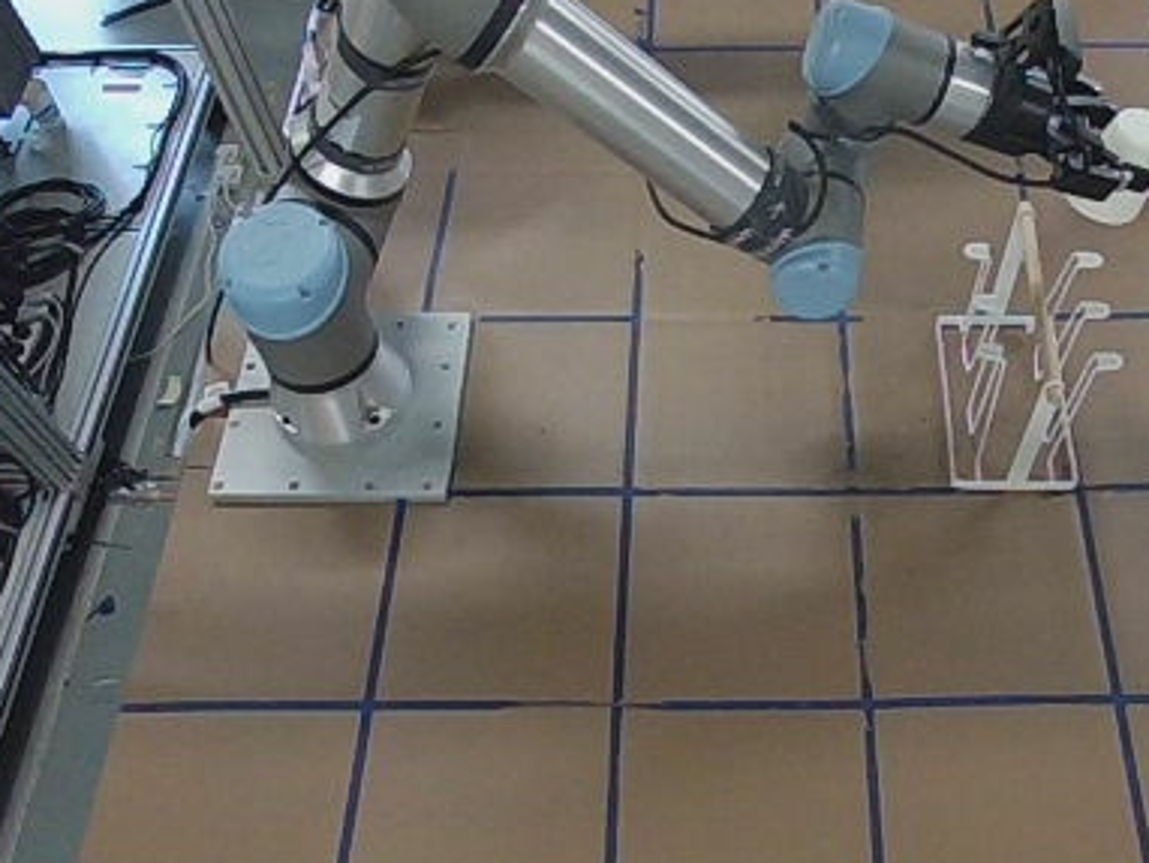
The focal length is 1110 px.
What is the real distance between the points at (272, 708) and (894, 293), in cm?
81.9
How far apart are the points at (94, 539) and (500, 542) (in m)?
1.329
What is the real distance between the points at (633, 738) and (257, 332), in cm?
52.4
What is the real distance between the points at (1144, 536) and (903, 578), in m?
0.257
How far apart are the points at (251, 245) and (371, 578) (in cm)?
33.8
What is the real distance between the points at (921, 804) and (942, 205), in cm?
76.6
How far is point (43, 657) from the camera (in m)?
1.956
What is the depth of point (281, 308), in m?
1.022
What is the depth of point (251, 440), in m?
1.194
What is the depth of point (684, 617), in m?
1.106
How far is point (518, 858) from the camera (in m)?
0.990
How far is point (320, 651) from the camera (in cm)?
109.0
